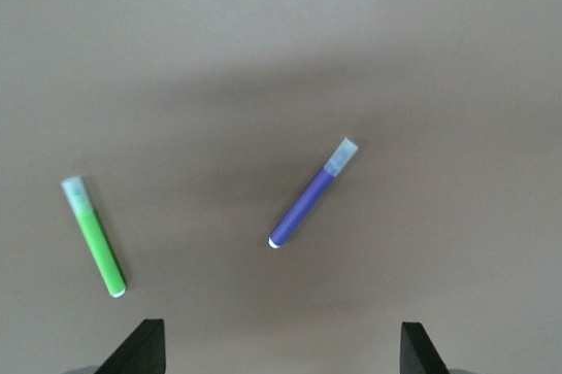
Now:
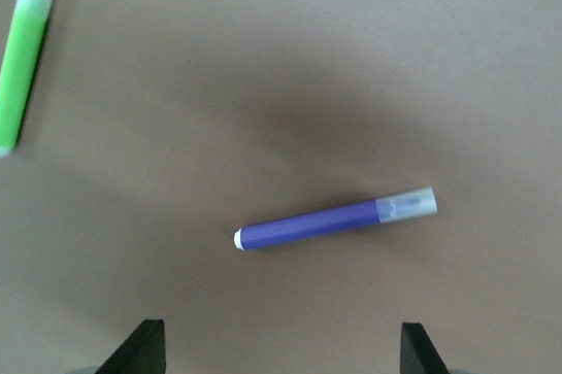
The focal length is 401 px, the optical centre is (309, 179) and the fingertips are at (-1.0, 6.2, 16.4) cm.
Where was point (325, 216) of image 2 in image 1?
[305, 196]
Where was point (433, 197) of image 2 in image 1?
[349, 141]
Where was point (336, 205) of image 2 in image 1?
[307, 185]
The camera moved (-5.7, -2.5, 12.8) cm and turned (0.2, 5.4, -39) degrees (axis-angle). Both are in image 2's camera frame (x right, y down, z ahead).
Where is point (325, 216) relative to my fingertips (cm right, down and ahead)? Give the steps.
Same point in image 1: (305, 196)
Lens distortion: small
Corrected for the turn = (305, 196) rotated by (-0.2, -5.4, 39) degrees = (260, 179)
Disparity in x = 260 - 325 = -65 px
Pixels from centre = 260 - 309 = -49 px
Depth = (focal length * move right - pixels from centre * move ahead) / disparity = (401 * (-5.7) - (-49) * 12.8) / (-65) = (-2285.7 - (-627.2)) / (-65) = -1658.5 / (-65) = 25.5 cm
Right of the camera = (x - centre x) * depth / focal length = (325 - 309) * 25.5 / 401 = 1.0 cm
Down from the camera = (y - centre y) * depth / focal length = (216 - 179) * 25.5 / 401 = 2.4 cm
Offset = (right, down, depth) - fingertips = (1.0, 2.4, 25.5) - (-1.0, 6.2, 16.4) = (2.0, -3.8, 9.1) cm
Would the fingertips close on that exact spot? no
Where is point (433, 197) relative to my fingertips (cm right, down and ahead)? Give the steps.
Same point in image 1: (349, 141)
Lens distortion: small
Corrected for the turn = (349, 141) rotated by (-0.2, -5.4, 39) degrees = (328, 164)
Disparity in x = 328 - 433 = -105 px
Pixels from centre = 328 - 309 = 19 px
Depth = (focal length * move right - pixels from centre * move ahead) / disparity = (401 * (-5.7) - 19 * 12.8) / (-105) = (-2285.7 - 243.2) / (-105) = -2528.9 / (-105) = 24.1 cm
Right of the camera = (x - centre x) * depth / focal length = (433 - 309) * 24.1 / 401 = 7.5 cm
Down from the camera = (y - centre y) * depth / focal length = (197 - 179) * 24.1 / 401 = 1.1 cm
Offset = (right, down, depth) - fingertips = (7.5, 1.1, 24.1) - (-1.0, 6.2, 16.4) = (8.5, -5.1, 7.7) cm
Would the fingertips close on that exact spot? no
